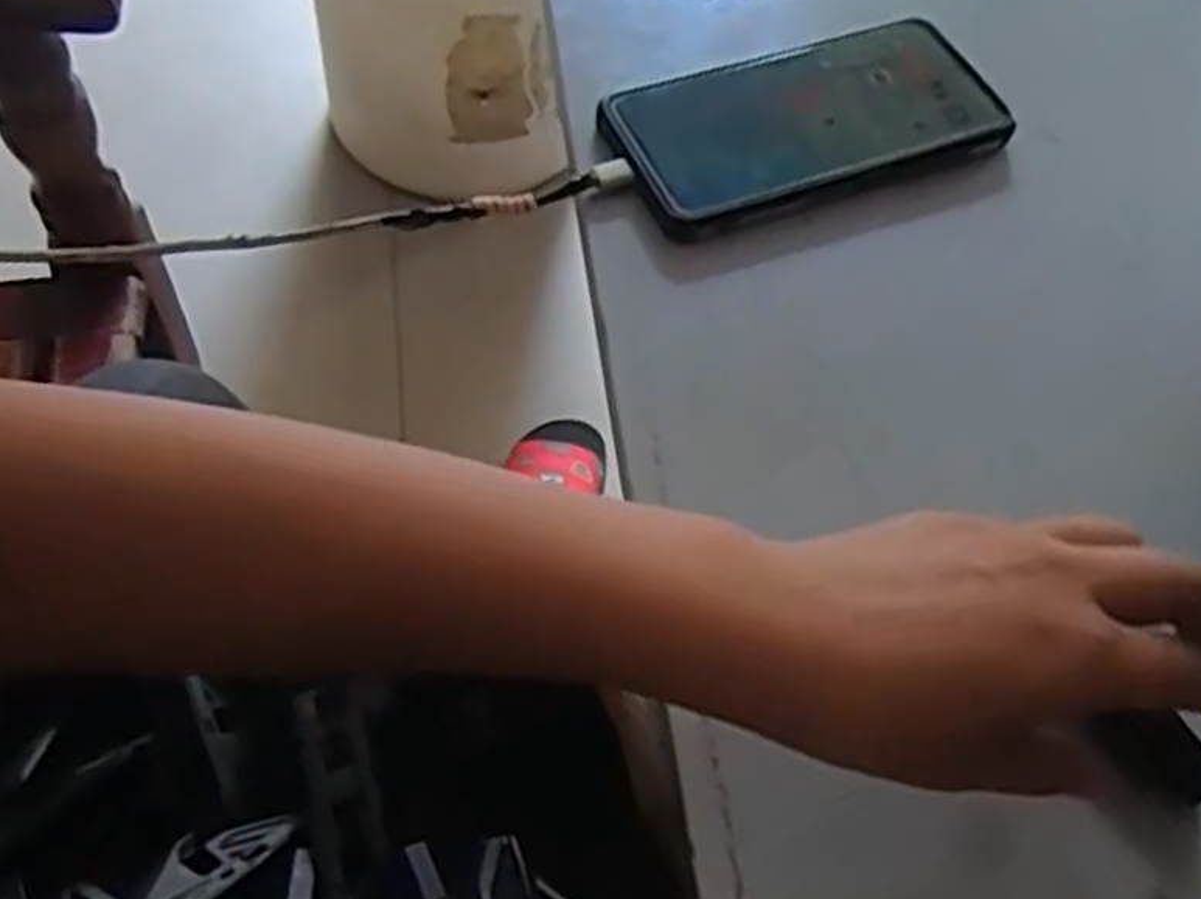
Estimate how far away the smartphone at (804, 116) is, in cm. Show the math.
Edges: (632, 179), (981, 76)
True span across the line of sight ≈ 15.6 cm
Span in the image = √((981 - 632)² + (179 - 76)²) = 364 px
Focal length ≈ 1140 px
Depth = focal length · true span / span in the image = 1140 · 15.6 / 364 = 48.9 cm
